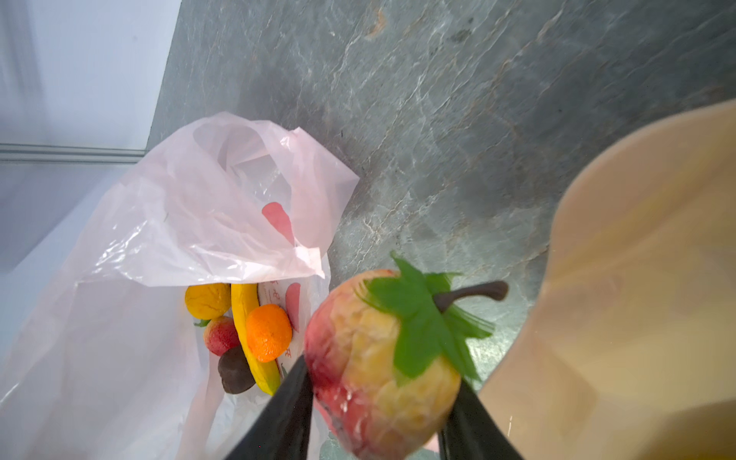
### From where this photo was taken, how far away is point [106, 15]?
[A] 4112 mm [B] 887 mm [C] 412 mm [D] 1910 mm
C

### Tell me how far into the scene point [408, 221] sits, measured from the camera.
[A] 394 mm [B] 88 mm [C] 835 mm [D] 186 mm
D

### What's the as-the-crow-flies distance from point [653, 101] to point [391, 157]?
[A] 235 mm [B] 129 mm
B

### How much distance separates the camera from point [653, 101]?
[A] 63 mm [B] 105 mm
B

